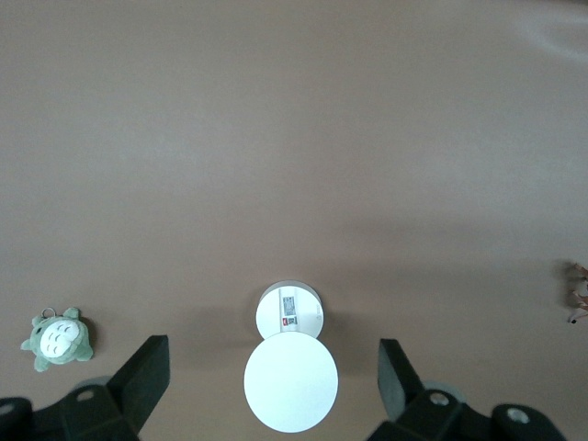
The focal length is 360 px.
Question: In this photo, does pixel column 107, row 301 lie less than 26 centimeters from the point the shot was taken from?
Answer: no

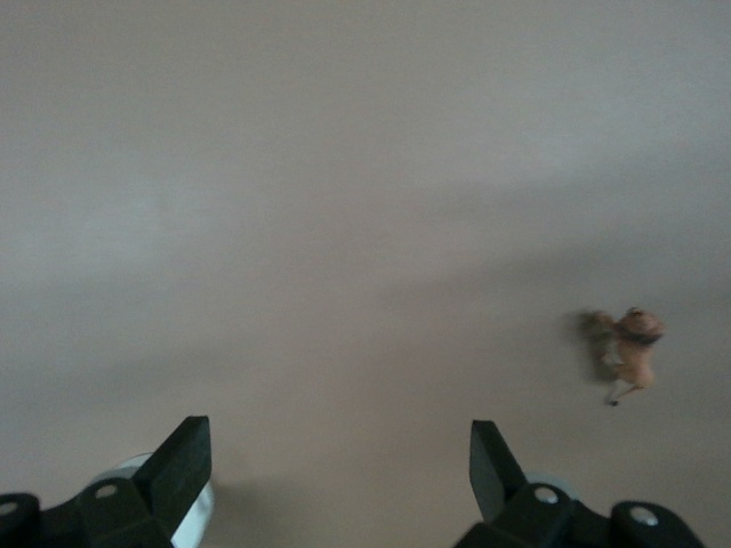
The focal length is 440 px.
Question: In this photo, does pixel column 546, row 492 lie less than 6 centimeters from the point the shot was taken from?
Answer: no

